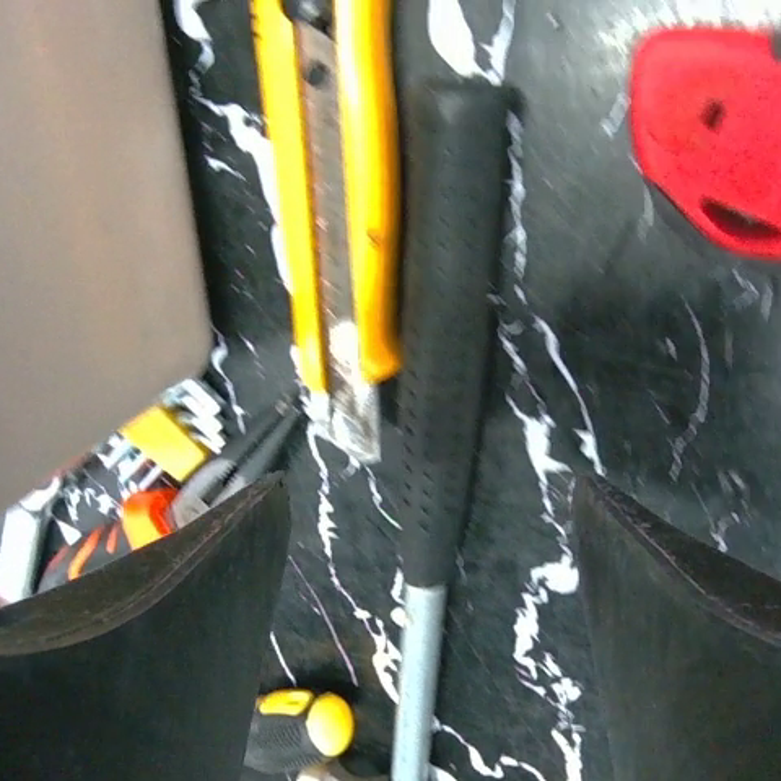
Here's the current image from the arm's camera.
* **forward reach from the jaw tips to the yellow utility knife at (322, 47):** 0.07 meters.
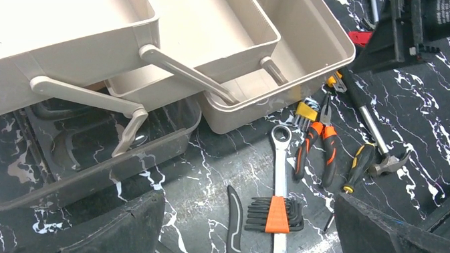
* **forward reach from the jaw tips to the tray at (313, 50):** 0.33 meters.
